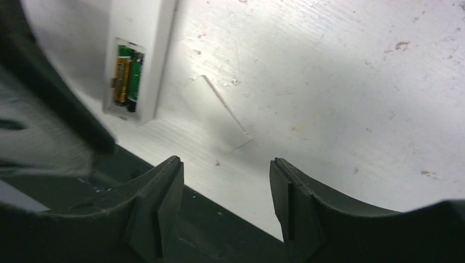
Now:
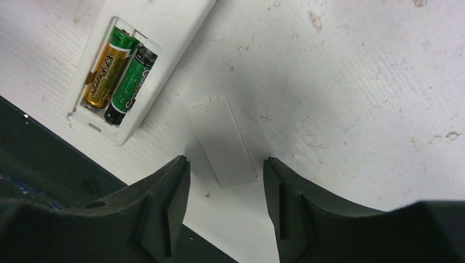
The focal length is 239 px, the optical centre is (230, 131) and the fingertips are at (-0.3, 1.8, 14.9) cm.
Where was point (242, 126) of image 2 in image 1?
[222, 94]
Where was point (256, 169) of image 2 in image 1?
[245, 128]
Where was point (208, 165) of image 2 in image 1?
[210, 136]
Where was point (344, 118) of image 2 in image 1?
[295, 62]
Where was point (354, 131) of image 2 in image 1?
[309, 70]
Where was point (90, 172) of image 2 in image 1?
[133, 165]
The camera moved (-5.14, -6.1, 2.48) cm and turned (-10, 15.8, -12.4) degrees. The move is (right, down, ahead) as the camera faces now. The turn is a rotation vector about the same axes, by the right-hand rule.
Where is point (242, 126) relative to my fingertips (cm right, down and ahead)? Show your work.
Same point in image 1: (222, 94)
Lens distortion: small
Without the rotation = (222, 94) rotated by (10, -15.8, 12.4) degrees = (166, 38)
Shift in y = 38 - 126 = -88 px
Pixels from centre = 38 - 131 = -93 px
Depth = (focal length * move down - pixels from centre * move ahead) / shift = (239 * (-6.1) - (-93) * 2.48) / (-88) = (-1457.9 - (-230.64)) / (-88) = -1227.26 / (-88) = 13.9 cm
Right of the camera = (x - centre x) * depth / focal length = (242 - 230) * 13.9 / 239 = 0.7 cm
Down from the camera = (y - centre y) * depth / focal length = (126 - 131) * 13.9 / 239 = -0.3 cm
From the fingertips = (right, down, depth) - fingertips = (0.7, -0.3, 13.9) - (-0.3, 1.8, 14.9) = (1.0, -2.1, -1.0) cm
Between the fingers? no
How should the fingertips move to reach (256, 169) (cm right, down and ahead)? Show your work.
Same point in image 1: (245, 128)
Lens distortion: small
Without the rotation = (245, 128) rotated by (10, -15.8, 12.4) degrees = (183, 81)
Shift in y = 81 - 169 = -88 px
Pixels from centre = 81 - 131 = -50 px
Depth = (focal length * move down - pixels from centre * move ahead) / shift = (239 * (-6.1) - (-50) * 2.48) / (-88) = (-1457.9 - (-124)) / (-88) = -1333.9 / (-88) = 15.2 cm
Right of the camera = (x - centre x) * depth / focal length = (256 - 230) * 15.2 / 239 = 1.7 cm
Down from the camera = (y - centre y) * depth / focal length = (169 - 131) * 15.2 / 239 = 2.4 cm
From the fingertips = (right, down, depth) - fingertips = (1.7, 2.4, 15.2) - (-0.3, 1.8, 14.9) = (2.0, 0.6, 0.3) cm
Between the fingers? yes
